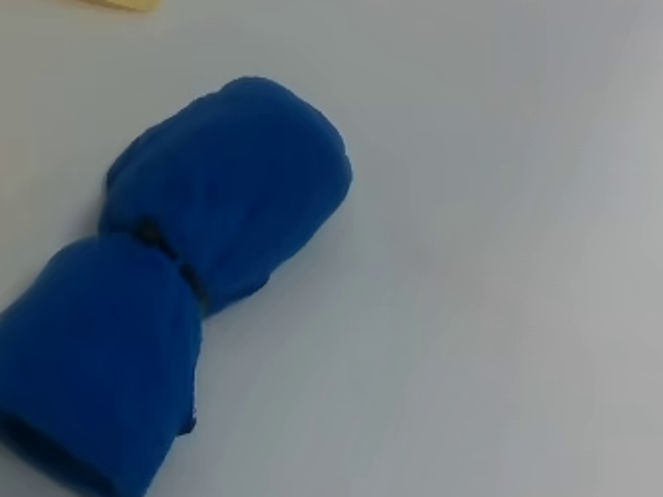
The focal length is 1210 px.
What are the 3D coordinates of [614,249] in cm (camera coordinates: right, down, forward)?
(10.4, 0.0, 46.1)

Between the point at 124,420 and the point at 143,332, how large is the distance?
0.03 meters

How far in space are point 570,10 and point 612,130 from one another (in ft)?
0.22

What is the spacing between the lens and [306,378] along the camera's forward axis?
1.367 feet

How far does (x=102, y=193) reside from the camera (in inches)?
17.64

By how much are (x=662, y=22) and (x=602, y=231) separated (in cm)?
11.8

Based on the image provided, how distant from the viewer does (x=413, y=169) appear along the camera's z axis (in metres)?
0.47

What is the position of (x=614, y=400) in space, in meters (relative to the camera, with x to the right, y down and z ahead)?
(0.095, 0.051, 0.425)

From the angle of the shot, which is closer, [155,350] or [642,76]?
[155,350]

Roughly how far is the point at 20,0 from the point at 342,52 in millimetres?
137

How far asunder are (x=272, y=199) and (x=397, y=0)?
0.527 ft

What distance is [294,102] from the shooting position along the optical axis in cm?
42.5

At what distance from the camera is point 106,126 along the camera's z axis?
465 mm

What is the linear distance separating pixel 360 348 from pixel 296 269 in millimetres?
38

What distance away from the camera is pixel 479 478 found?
40.4 cm

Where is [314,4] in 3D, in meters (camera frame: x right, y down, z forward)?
(-0.007, -0.104, 0.514)

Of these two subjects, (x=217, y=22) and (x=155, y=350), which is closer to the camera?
(x=155, y=350)

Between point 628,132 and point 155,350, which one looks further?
point 628,132

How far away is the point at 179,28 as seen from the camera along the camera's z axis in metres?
0.50

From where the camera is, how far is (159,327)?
0.37 meters

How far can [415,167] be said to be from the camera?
0.47 metres
